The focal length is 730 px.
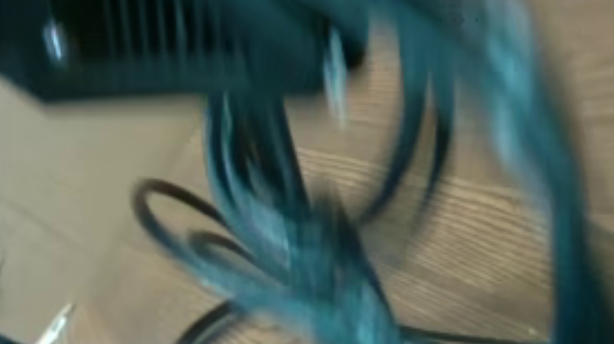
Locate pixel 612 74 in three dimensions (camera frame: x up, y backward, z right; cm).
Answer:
(6.6, -48.6, 20.7)

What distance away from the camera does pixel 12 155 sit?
94.8 cm

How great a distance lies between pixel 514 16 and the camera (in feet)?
2.032

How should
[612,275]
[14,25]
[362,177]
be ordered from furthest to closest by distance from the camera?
1. [362,177]
2. [612,275]
3. [14,25]

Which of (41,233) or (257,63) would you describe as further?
(41,233)

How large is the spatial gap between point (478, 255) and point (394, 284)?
0.074 meters

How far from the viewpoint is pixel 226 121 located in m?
0.161

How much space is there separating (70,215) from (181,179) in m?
0.158

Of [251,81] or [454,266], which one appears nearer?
[251,81]

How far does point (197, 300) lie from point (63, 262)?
32.7 centimetres

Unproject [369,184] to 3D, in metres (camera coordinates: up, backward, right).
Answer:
(-0.011, -0.630, 0.055)

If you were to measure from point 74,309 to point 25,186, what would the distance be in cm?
17.6

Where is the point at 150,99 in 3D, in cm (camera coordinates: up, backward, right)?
(1.6, -16.7, -3.4)

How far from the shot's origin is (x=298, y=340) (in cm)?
57.1

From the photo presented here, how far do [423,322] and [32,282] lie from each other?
66.1 centimetres

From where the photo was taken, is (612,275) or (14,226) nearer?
(612,275)

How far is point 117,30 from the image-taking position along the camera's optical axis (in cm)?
16.4

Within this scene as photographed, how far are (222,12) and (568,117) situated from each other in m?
0.399

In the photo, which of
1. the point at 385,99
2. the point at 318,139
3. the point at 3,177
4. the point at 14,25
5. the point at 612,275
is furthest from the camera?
the point at 3,177

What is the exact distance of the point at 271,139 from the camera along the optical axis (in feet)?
0.520

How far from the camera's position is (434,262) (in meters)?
0.507

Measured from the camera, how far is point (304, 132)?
0.789 meters

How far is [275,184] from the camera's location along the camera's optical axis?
6.25 inches
